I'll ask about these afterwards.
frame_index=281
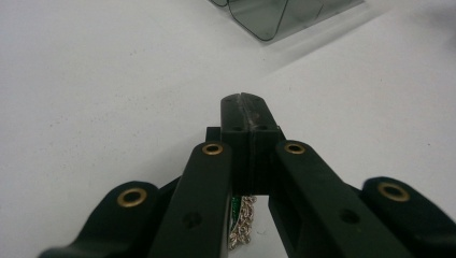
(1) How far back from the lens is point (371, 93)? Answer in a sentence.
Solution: It's about 188mm away.
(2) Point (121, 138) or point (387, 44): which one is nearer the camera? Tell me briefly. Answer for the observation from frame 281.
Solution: Point (121, 138), I think.
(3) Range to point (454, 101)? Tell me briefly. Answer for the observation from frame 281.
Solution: Estimated at 200mm.
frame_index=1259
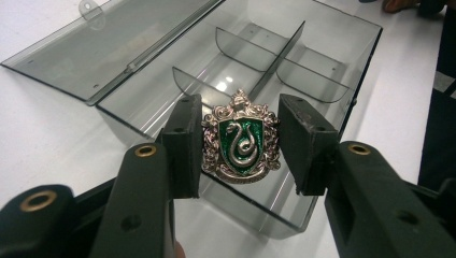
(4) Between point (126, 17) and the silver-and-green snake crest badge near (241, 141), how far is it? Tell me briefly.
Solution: About 211mm.
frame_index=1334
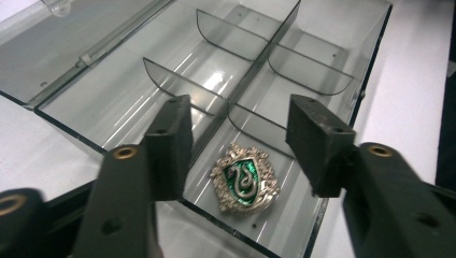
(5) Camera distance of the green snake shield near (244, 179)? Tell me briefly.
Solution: About 129mm from the camera.
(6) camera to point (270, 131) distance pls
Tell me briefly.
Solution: Approximately 143mm.
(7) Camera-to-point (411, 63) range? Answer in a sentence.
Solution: Point (411, 63) sits about 198mm away.
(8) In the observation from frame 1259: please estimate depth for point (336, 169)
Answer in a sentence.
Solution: It's roughly 71mm from the lens.
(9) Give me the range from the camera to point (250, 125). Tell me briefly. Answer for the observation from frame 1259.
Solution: 94mm.
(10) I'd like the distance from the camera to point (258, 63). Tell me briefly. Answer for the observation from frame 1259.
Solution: Roughly 205mm from the viewpoint.
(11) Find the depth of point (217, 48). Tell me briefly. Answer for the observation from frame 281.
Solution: Roughly 192mm.
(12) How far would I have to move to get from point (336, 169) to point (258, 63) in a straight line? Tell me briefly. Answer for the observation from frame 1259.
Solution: 151mm or so.
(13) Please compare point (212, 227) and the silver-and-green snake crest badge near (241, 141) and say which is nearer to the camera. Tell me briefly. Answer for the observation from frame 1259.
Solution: Going with the silver-and-green snake crest badge near (241, 141).
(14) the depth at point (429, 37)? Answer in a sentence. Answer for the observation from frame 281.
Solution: The camera is 257mm from point (429, 37).
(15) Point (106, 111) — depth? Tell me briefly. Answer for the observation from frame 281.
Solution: Maybe 143mm.
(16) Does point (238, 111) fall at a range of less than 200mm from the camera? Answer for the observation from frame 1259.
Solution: yep
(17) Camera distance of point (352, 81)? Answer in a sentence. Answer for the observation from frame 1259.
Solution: It's 207mm away.
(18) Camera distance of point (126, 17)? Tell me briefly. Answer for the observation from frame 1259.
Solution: Roughly 233mm from the viewpoint.
